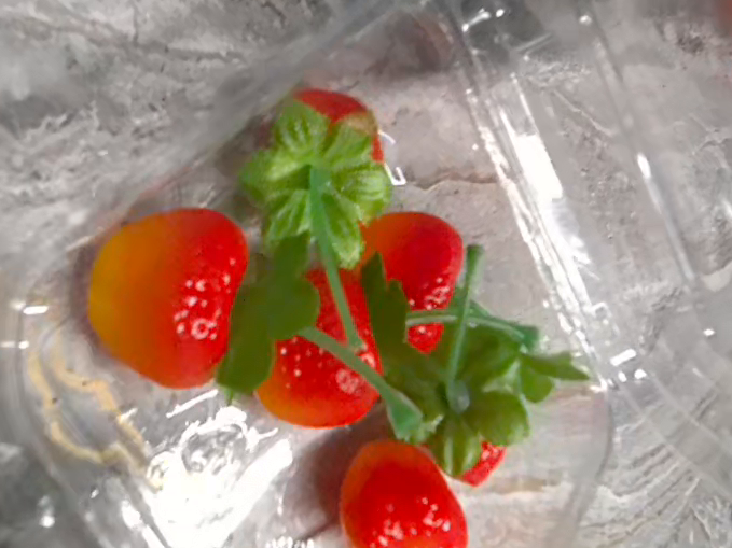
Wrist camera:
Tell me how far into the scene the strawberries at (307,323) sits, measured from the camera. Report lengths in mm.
114 mm.
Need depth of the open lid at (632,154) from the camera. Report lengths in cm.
About 24.6 cm from the camera.
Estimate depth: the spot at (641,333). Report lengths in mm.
238 mm, roughly.
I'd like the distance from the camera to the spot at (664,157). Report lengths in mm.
I'd estimate 261 mm.
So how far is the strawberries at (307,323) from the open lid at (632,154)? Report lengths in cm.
Around 16.6 cm, point to point.
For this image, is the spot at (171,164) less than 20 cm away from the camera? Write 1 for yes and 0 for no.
1
